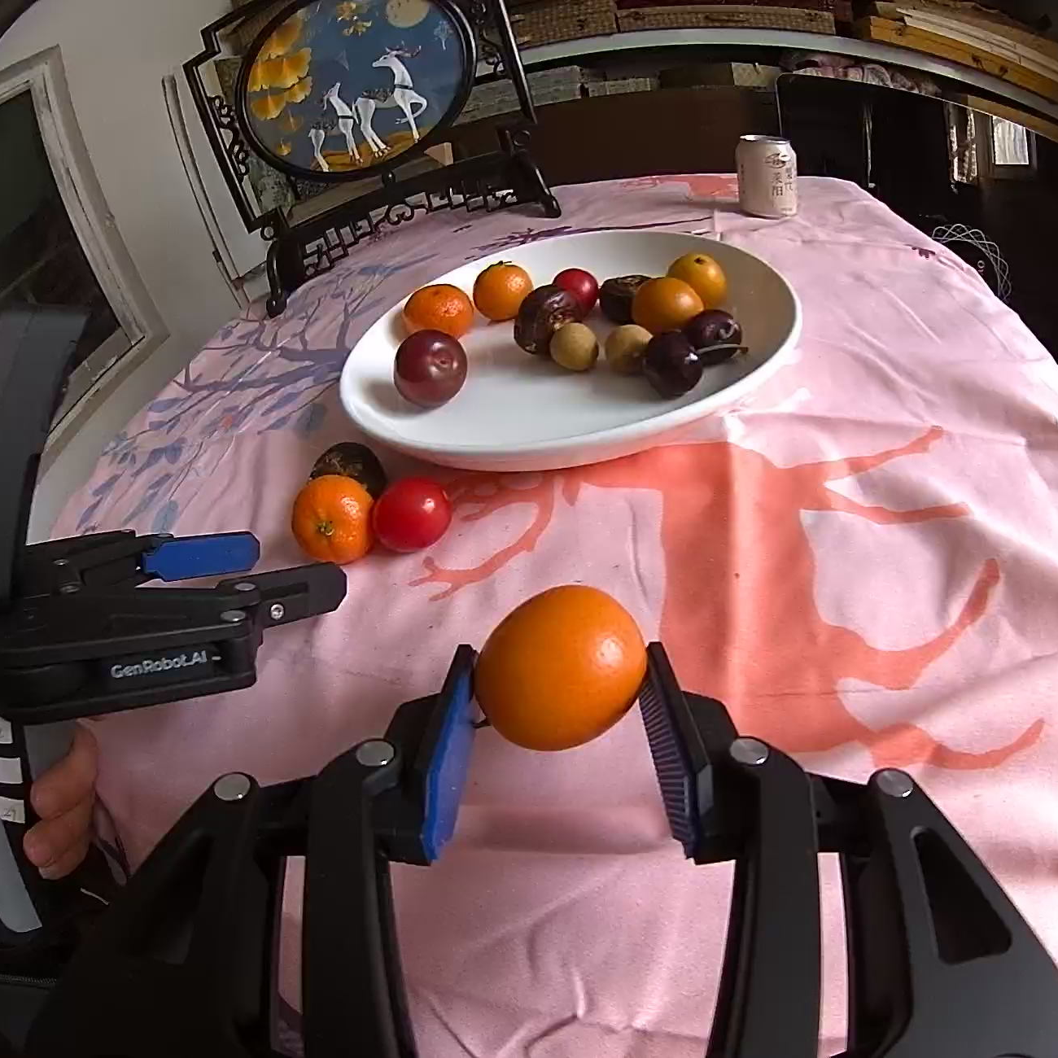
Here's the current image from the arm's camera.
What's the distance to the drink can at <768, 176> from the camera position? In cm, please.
38.1cm
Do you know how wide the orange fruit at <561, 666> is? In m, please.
0.040m
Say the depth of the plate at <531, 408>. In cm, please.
24.1cm
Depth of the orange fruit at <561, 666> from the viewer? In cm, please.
10.1cm
